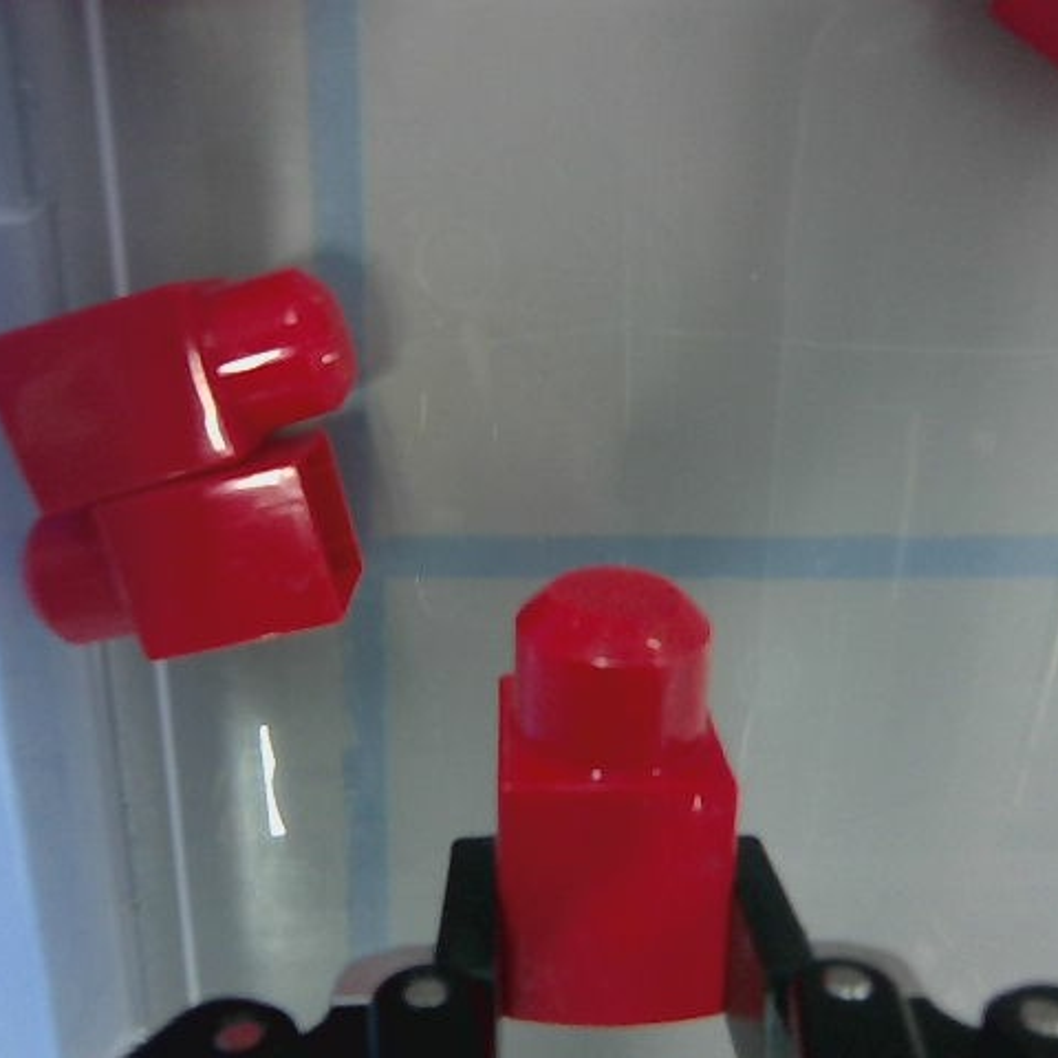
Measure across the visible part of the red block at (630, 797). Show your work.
Actual size ≈ 3.0 cm
Opposite edges: (500, 794), (736, 800)
Size in pixels = √((736 - 500)² + (800 - 794)²) = 236 px
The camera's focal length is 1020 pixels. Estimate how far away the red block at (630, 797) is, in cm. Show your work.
Depth = focal length × actual size / size in pixels = 1020 × 3.0 / 236 = 13.0 cm
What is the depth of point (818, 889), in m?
0.242
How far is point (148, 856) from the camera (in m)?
0.228
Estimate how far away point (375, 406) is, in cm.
20.3
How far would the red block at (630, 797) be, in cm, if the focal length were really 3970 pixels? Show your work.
Depth = focal length × actual size / size in pixels = 3970 × 3.0 / 236 = 50.5 cm
